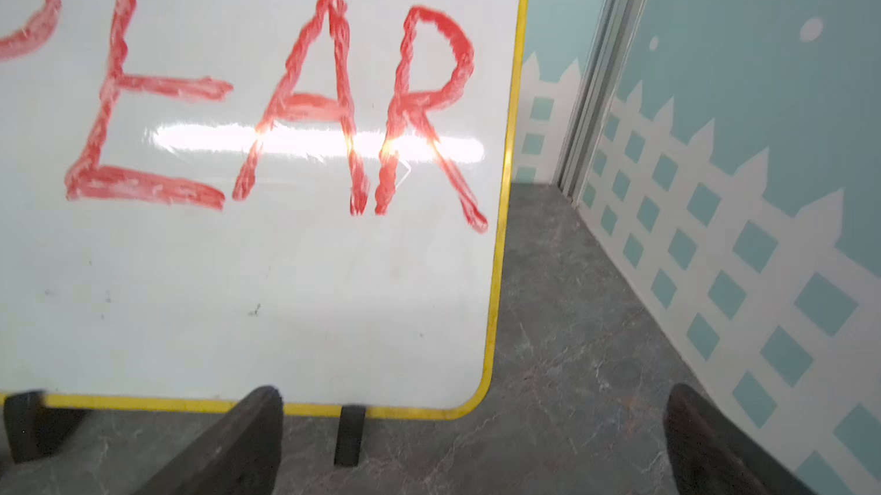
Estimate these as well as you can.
Q: What is the lateral distance, with direction, from the gripper tips to the whiteboard located at <123, 286>? (in centimeters) Round it. Reply in plain English.
A: The sideways correction needed to align the end effector with the whiteboard located at <123, 286> is 19 cm to the left.
Q: If we only count the gripper's forward direction, how far is the whiteboard located at <123, 286> from the fingertips? (in centimeters) Round it. Reply in plain English.
A: Depth-wise, along the approach, the whiteboard located at <123, 286> lies in front of the fingers by 11 cm.
